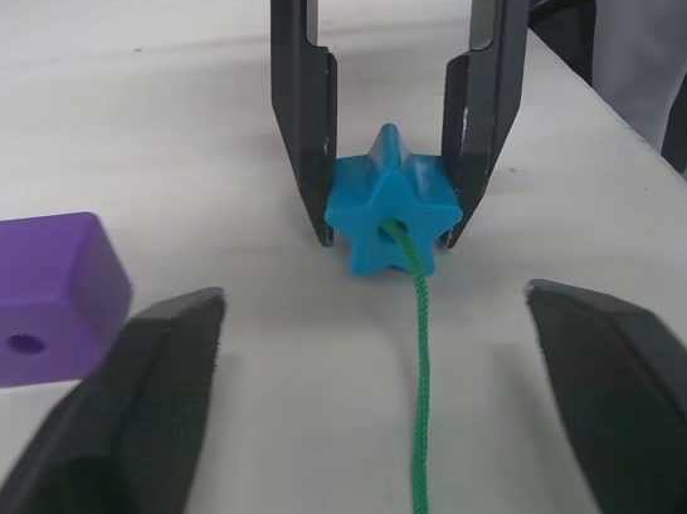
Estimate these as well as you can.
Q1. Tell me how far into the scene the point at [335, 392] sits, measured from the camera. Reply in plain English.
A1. 11.3 centimetres or so.

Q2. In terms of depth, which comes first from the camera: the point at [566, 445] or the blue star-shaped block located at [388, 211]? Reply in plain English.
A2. Closer: the point at [566, 445]

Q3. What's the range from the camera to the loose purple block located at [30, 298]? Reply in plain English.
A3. 9.8 centimetres.

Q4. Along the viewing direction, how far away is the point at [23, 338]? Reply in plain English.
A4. Its depth is about 10.8 centimetres.

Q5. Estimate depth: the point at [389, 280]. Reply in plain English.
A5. About 13.6 centimetres.

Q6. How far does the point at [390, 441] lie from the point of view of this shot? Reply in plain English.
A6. About 10.4 centimetres.

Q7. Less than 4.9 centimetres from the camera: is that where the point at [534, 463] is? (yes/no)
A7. No

